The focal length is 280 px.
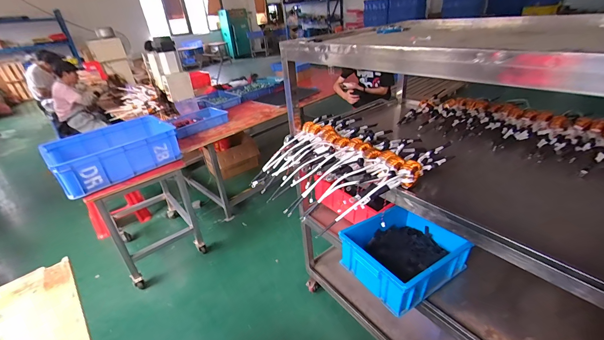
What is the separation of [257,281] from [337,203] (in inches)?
30.45

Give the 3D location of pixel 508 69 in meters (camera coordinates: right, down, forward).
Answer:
(0.375, -0.183, 0.506)

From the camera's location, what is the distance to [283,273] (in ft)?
5.577

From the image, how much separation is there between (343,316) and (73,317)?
1109mm

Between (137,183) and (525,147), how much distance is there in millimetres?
1753

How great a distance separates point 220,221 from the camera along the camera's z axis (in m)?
2.254

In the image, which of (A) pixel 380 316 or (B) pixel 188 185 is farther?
(B) pixel 188 185

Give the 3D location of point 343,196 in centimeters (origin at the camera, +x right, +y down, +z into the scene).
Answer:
(18.7, 12.1, 125.1)

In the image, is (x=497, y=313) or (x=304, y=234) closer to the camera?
(x=497, y=313)

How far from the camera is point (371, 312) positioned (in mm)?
1301

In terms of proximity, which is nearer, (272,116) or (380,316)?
(380,316)

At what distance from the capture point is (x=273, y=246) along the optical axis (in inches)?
77.33

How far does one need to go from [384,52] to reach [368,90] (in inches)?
77.62

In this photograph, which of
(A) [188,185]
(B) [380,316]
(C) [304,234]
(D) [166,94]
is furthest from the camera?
(A) [188,185]

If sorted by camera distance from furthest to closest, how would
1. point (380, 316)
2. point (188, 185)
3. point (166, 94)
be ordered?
1. point (188, 185)
2. point (166, 94)
3. point (380, 316)

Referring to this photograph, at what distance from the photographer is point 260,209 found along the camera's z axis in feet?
7.883

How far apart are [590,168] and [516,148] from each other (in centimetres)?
19.4

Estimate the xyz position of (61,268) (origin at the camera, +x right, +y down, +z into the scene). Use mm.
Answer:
(-815, 335, 945)

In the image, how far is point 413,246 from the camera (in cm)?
104.3

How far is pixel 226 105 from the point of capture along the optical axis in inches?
93.55

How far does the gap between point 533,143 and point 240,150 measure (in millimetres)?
2136

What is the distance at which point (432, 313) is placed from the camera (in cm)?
89.3

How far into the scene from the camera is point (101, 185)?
4.582 ft
